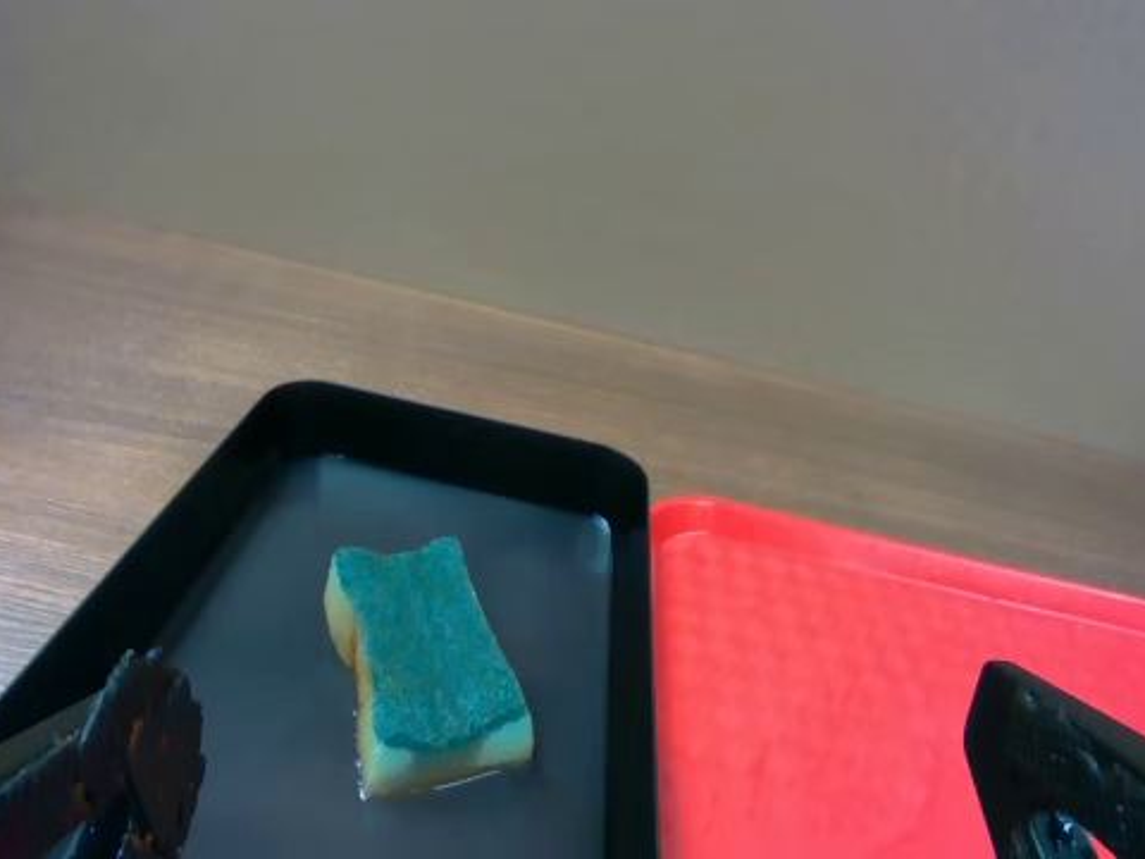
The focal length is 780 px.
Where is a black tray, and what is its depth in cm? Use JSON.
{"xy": [347, 466], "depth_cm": 39.0}
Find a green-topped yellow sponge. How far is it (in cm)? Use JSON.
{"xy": [447, 726], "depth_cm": 24.9}
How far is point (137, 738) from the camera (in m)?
0.08
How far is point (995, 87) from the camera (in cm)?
51.9
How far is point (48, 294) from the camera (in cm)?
47.3
